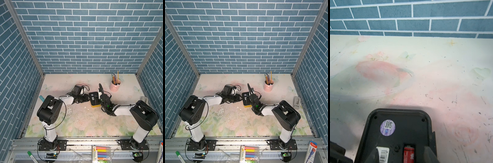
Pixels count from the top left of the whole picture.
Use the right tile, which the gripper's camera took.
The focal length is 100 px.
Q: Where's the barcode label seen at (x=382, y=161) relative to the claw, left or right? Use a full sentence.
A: Measured against the claw, the barcode label seen at (x=382, y=161) lies left.
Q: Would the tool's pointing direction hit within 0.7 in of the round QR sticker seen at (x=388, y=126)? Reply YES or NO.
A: NO
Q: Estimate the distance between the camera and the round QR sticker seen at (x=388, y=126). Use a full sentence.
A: From the lens, the round QR sticker seen at (x=388, y=126) is about 6.2 in away.
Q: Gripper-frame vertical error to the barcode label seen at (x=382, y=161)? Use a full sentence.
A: Aligning the fingers with the barcode label seen at (x=382, y=161), as seen in the wrist camera, takes a vertical move of 1.7 in down.
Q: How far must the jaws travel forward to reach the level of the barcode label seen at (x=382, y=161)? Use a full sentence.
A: The axial distance from the jaws to the barcode label seen at (x=382, y=161) is 0.7 in.
